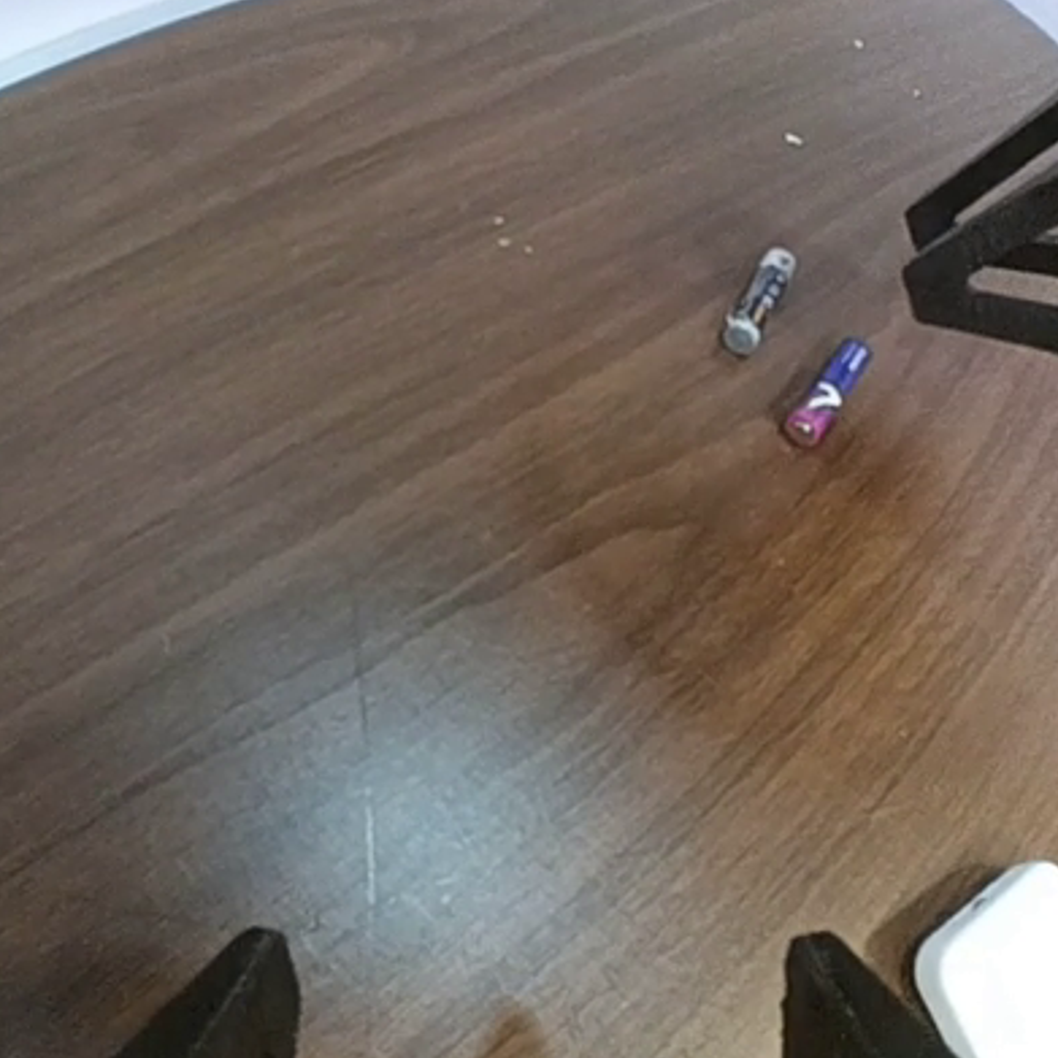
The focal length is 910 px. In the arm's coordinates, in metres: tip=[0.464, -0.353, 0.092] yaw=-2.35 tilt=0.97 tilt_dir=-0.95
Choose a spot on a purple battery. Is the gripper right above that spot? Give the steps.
Purple battery: at (810, 420)
Going straight down, the gripper lands at: (439, 982)
Error right in the picture ≈ 0.092 m
Error up in the picture ≈ 0.140 m
Picture right, in the arm's axes = (cos(yaw), sin(yaw)) = (cos(-2.35), sin(-2.35)) = (-0.703, -0.711)
Picture up, in the arm's axes = (-sin(yaw), cos(yaw)) = (0.711, -0.703)
Move = error right × picture right + error up × picture up = 0.092 × (-0.703, -0.711) + 0.140 × (0.711, -0.703) = (0.035, -0.164) m
Target = tip + move = (0.464, -0.353) + (0.035, -0.164) = (0.499, -0.517) m
Length of the move = √(0.035² + (-0.164)²) = 0.168 m
Lined up (within 0.02 m)? 0.168 ≥ 0.02, so no
